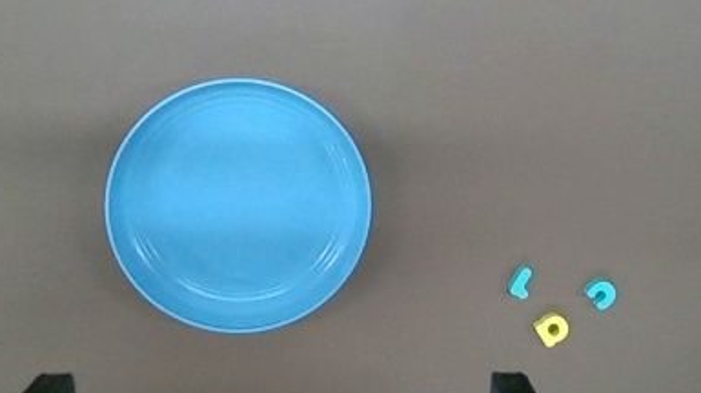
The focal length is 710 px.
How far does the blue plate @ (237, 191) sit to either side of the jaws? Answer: left by 6.2 cm
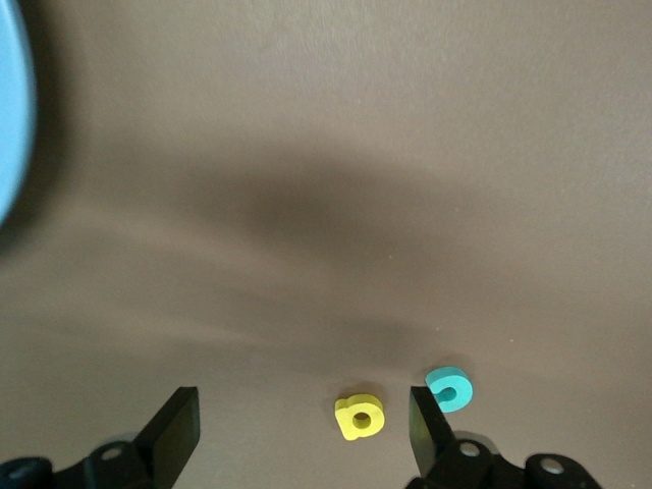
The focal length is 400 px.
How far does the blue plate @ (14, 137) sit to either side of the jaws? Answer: left by 10.1 cm
